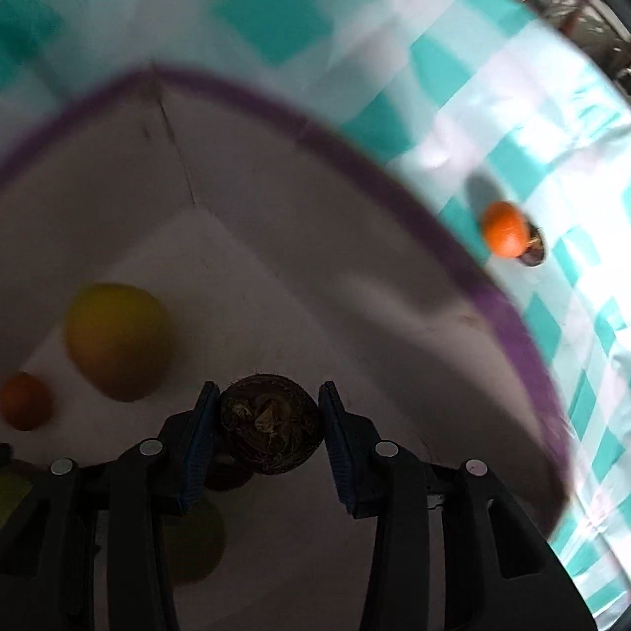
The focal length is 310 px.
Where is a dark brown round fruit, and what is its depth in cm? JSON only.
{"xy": [271, 423], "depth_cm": 9.6}
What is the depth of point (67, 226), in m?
0.117
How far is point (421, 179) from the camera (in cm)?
20.1
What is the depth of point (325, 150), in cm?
8.1
